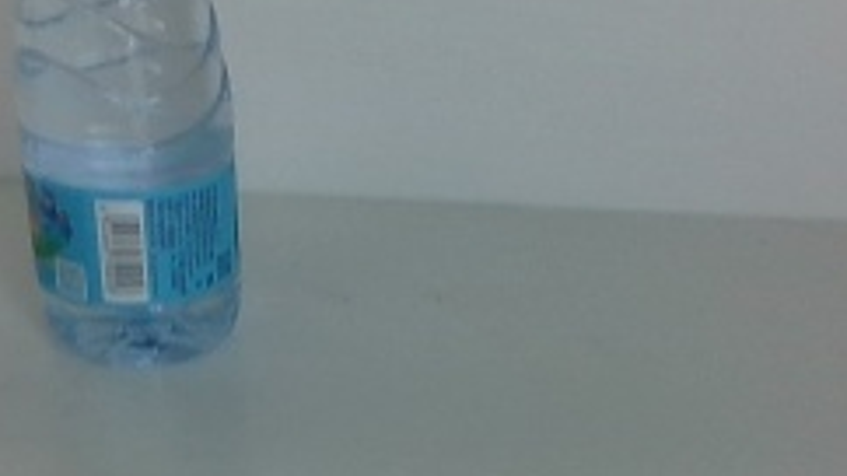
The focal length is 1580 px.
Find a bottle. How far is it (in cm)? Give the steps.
Position in the image: (120, 68)
Edge pixels: (17, 100), (227, 84)
Apparent size = sqrt((227 - 17)^2 + (100 - 84)^2) = 211 px
Physical size: about 6.5 cm
Distance = focal length * physical size / apparent size = 1580 * 6.5 / 211 = 48.7 cm
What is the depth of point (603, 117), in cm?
62.5
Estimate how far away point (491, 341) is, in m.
0.552
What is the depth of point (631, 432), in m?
0.498
